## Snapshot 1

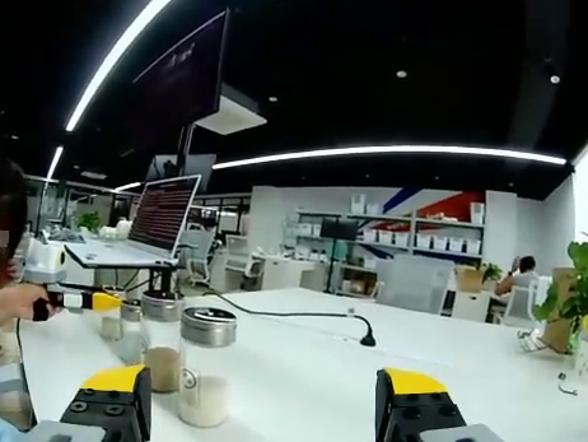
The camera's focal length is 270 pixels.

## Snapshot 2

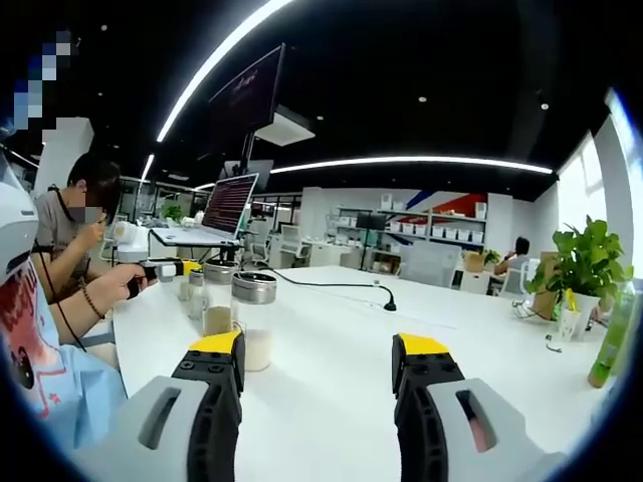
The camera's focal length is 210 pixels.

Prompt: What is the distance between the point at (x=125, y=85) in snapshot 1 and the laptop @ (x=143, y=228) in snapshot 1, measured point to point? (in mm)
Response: Roughly 2837 mm

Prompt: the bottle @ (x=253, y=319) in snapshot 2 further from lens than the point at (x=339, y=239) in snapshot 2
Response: No

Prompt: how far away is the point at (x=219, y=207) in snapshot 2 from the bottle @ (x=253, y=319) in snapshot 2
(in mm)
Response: Roughly 695 mm

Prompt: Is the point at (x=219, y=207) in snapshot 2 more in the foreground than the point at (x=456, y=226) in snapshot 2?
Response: Yes

